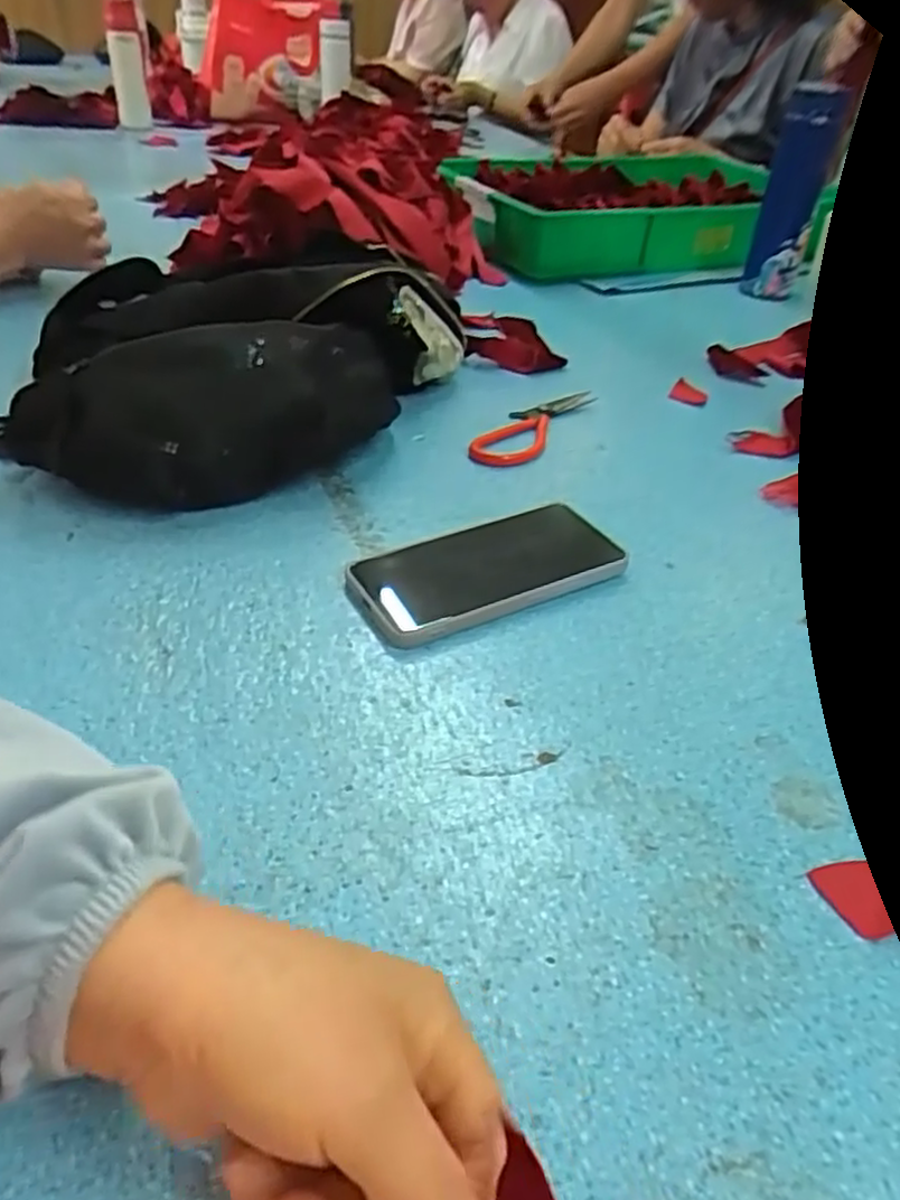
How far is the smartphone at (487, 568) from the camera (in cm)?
48.0
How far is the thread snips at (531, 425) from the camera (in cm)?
65.5
